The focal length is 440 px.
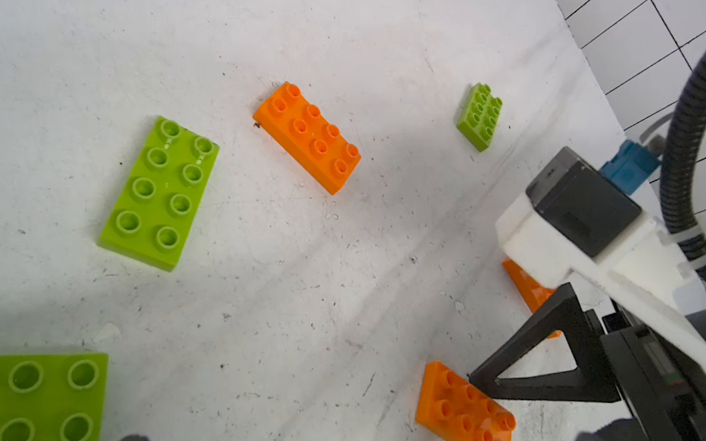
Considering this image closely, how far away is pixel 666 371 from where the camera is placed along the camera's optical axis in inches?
6.96

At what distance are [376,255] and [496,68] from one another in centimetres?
28.8

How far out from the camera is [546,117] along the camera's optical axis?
484mm

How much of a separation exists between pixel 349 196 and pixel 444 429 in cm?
13.0

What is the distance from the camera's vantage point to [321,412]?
0.679ft

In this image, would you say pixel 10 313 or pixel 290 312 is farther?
pixel 290 312

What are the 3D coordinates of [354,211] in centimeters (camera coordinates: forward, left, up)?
(26.5, -0.1, 0.5)

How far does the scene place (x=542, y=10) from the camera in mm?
611

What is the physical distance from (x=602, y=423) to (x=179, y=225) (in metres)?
0.324

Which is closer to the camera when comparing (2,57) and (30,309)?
(30,309)

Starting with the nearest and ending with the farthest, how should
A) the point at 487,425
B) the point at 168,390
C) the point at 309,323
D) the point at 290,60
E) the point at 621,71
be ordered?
the point at 168,390, the point at 309,323, the point at 487,425, the point at 290,60, the point at 621,71

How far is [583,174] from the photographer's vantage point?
0.529 feet

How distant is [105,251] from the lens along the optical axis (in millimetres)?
175

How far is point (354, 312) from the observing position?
9.39 inches

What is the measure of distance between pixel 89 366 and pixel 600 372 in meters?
0.249

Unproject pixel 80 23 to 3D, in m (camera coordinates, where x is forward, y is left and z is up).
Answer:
(0.203, 0.132, 0.089)

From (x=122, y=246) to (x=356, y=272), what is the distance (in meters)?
0.123

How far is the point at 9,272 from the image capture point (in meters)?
0.154

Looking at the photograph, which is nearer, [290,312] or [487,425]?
[290,312]

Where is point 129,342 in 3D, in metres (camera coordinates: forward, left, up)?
(0.170, 0.088, -0.045)

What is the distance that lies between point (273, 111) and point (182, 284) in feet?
0.335

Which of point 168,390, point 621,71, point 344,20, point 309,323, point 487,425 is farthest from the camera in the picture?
point 621,71

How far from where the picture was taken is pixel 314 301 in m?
0.226
